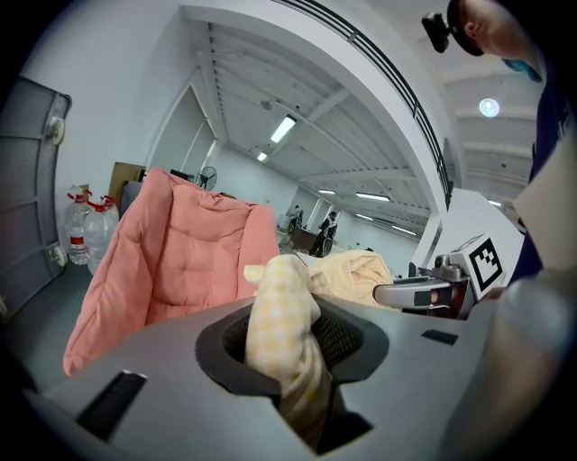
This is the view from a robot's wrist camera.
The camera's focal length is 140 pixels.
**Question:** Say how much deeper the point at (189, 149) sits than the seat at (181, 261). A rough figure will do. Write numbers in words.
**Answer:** Two hundred twenty-four centimetres.

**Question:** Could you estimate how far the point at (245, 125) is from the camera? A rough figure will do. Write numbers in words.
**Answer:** Three hundred twenty-three centimetres.

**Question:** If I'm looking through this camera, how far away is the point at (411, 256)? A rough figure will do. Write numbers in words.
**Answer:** Four hundred three centimetres.

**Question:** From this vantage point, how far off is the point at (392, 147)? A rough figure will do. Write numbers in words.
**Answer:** One hundred eighty-one centimetres.

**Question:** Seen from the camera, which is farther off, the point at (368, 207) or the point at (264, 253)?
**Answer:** The point at (368, 207).

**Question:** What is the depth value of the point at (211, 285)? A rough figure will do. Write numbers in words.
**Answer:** Fifty-three centimetres.

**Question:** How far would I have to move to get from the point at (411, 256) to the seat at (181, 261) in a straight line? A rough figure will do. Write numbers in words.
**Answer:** Six hundred twenty-three centimetres.

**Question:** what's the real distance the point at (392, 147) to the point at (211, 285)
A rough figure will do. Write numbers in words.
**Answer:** Two hundred ninety-nine centimetres.

